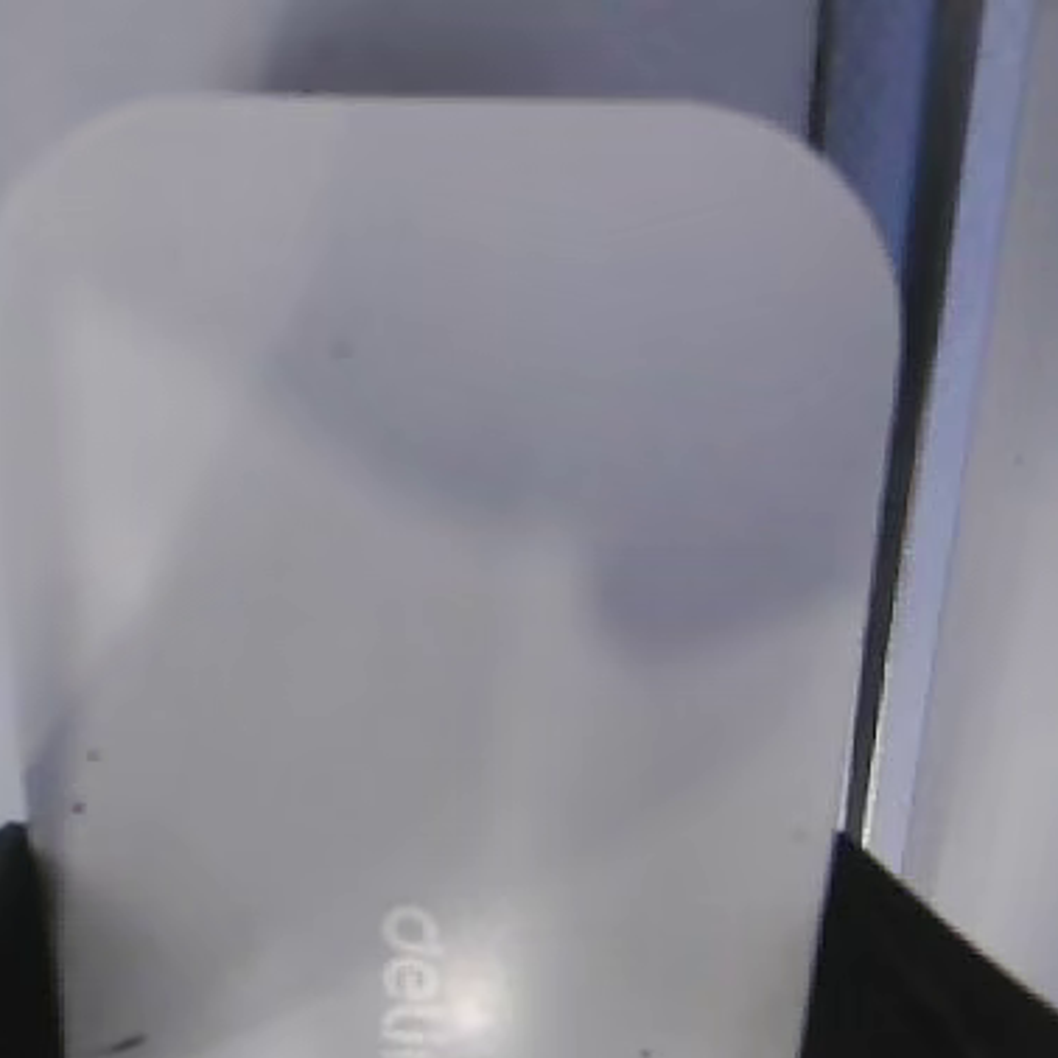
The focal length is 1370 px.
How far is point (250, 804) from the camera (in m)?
0.10
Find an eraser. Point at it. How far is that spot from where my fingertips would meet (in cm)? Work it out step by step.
Where the fingertips would meet: pixel (416, 909), depth ~ 12.1 cm
Eraser: pixel (440, 701), depth ~ 9.9 cm
Ahead = object depth - fingertip depth = 9.9 - 12.1 = -2.2 cm
Right of the fingertips ~ 0.2 cm
Down from the fingertips ~ -2.0 cm
Straight-line distance = sqrt(ahead**2 + right**2 + down**2) = sqrt((-2.2)**2 + 0.2**2 + (-2.0)**2) = 3.0 cm
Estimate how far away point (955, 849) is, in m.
0.17
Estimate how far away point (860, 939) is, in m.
0.10
